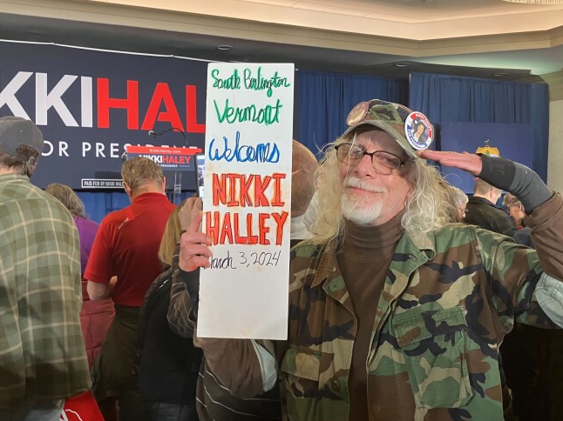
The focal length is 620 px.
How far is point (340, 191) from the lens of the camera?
144 cm

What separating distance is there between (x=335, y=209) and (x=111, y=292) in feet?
5.02

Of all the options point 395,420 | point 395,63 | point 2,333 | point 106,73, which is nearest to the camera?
point 395,420

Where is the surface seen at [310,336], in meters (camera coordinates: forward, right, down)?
(1.31, 0.06, 0.27)

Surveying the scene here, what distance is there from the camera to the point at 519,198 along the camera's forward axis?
1.22 metres

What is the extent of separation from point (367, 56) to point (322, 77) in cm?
68

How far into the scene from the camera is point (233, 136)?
47.5 inches

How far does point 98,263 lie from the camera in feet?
8.64

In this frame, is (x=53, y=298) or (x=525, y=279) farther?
(x=53, y=298)

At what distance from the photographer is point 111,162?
571 centimetres

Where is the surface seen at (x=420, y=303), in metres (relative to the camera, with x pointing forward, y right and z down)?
(1.25, 0.28, 0.19)

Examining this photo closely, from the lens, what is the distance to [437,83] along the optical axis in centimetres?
707

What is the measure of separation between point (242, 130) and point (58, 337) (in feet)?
3.45

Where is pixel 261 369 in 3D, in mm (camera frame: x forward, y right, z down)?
(1316, -42, 337)

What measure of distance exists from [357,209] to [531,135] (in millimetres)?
6736

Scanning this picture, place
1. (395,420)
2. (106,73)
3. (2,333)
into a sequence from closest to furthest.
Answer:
1. (395,420)
2. (2,333)
3. (106,73)

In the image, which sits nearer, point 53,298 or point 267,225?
point 267,225

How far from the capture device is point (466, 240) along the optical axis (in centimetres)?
131

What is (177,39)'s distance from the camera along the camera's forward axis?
584 centimetres

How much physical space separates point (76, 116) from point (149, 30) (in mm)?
1011

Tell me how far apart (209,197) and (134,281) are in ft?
4.81

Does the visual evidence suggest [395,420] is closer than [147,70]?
Yes

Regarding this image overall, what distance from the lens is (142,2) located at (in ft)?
17.6
